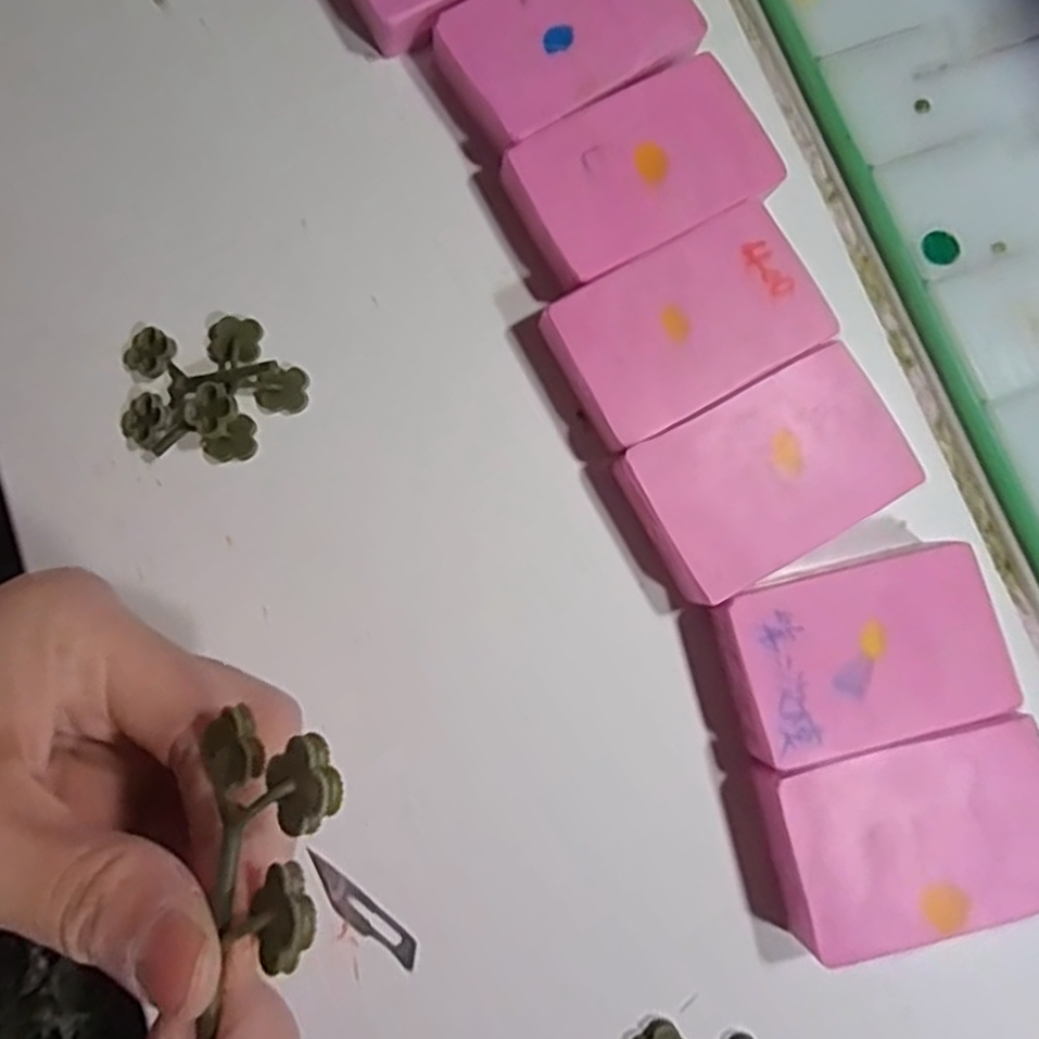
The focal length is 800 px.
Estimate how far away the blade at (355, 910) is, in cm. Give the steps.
Endpoints: (306, 851), (417, 951)
Actual size: about 3.8 cm
Size in pixels = sqrt((417 - 306)^2 + (951 - 851)^2) = 149 px
Depth = focal length * actual size / size in pixels = 800 * 3.8 / 149 = 20.4 cm
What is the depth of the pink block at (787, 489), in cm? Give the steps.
Endpoints: (650, 541), (886, 406)
Actual size: about 7.4 cm
Size in pixels = sqrt((886 - 650)^2 + (541 - 406)^2) = 272 px
Depth = focal length * actual size / size in pixels = 800 * 7.4 / 272 = 21.8 cm
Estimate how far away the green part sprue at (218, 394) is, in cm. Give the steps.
Endpoints: (125, 405), (308, 405)
Actual size: about 5.0 cm
Size in pixels = 308 - 125 = 183 px
Depth = focal length * actual size / size in pixels = 800 * 5.0 / 183 = 21.9 cm
